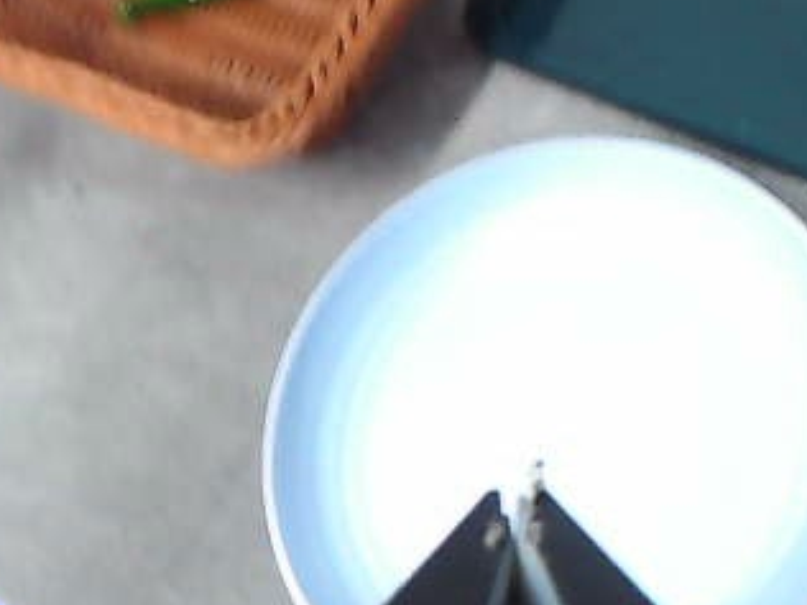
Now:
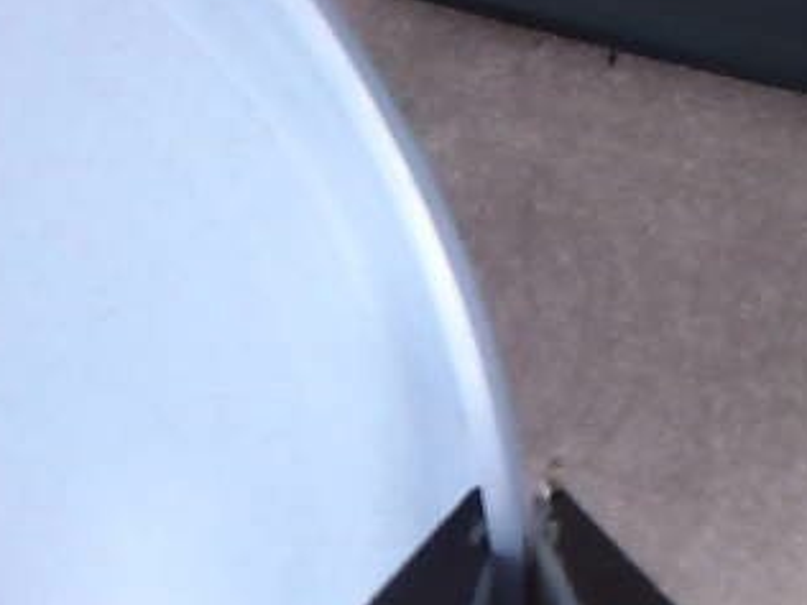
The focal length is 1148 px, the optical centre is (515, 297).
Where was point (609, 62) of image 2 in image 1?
out of view
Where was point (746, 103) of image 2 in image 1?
out of view
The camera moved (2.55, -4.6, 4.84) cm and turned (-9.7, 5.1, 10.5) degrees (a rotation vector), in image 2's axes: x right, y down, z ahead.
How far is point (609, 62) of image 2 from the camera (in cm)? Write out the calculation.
Match in image 1: out of view, so can't triangulate
Depth ≈ 33.7 cm
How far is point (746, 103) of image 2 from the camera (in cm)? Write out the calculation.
Match in image 1: out of view, so can't triangulate
Depth ≈ 32.5 cm
